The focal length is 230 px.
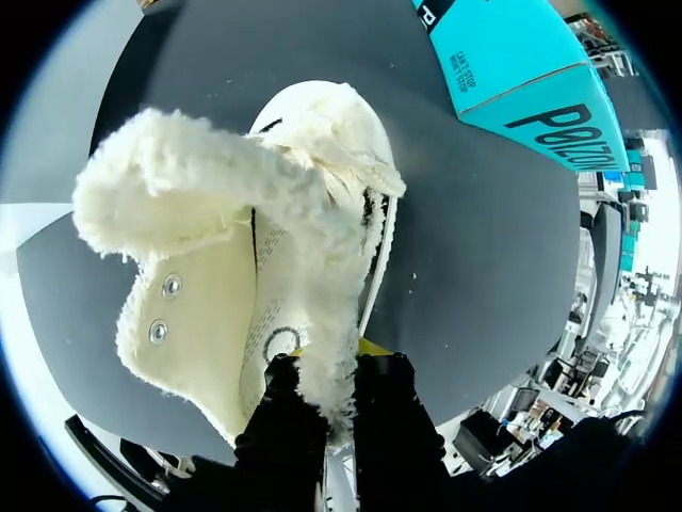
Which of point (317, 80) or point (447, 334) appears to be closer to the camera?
point (317, 80)

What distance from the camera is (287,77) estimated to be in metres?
0.138

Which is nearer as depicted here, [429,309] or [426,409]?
[429,309]

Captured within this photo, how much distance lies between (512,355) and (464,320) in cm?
16.8

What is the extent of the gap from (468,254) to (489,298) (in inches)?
2.69

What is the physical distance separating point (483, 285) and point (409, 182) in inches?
5.40

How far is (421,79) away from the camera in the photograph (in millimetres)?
161

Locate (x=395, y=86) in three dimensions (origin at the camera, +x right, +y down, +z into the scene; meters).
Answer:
(0.048, -0.149, 0.157)

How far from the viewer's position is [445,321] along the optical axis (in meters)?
0.200

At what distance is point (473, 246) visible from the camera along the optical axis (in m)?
0.196

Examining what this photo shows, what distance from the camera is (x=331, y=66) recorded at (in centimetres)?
14.3

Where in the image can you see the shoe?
(268, 268)

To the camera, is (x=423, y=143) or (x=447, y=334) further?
(x=447, y=334)

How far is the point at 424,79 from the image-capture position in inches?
6.36

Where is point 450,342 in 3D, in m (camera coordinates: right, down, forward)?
(0.115, 0.095, 0.206)

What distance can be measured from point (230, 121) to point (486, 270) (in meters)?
0.276

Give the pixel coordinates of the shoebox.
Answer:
(521, 74)

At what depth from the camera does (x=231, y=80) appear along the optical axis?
0.128 m

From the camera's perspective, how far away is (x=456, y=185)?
0.182m
